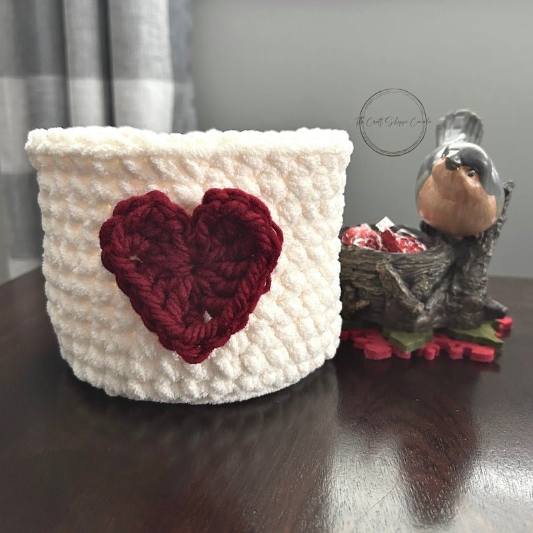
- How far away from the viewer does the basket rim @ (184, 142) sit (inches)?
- 17.3 inches
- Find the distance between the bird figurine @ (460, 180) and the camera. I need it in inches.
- 20.2 inches
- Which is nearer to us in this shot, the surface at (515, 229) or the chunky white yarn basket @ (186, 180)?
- The chunky white yarn basket @ (186, 180)
